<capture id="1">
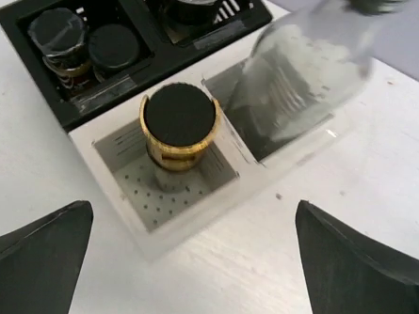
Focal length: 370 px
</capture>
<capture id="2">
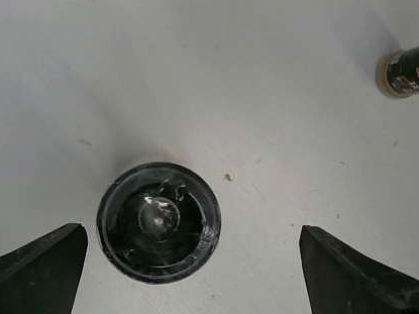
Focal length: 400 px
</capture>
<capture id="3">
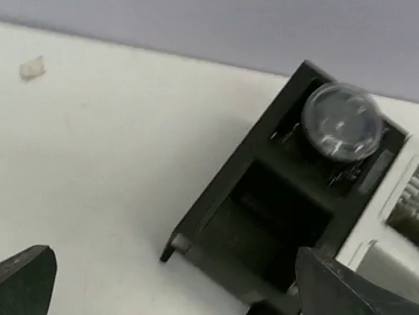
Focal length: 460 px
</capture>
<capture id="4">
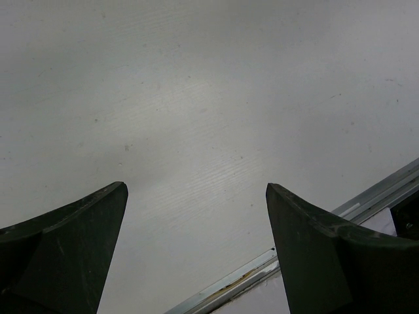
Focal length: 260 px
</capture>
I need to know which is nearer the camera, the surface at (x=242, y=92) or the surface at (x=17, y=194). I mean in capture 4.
the surface at (x=17, y=194)

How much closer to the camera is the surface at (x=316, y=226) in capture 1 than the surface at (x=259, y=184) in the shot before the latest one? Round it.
26 cm

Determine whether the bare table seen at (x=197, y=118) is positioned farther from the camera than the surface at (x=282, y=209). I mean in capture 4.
yes

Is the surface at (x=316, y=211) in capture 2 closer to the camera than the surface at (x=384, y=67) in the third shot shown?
yes

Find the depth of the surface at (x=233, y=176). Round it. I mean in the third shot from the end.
33 cm

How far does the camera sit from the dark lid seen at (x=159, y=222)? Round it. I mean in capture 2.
20 cm

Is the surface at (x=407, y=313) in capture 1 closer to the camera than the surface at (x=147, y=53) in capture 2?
yes

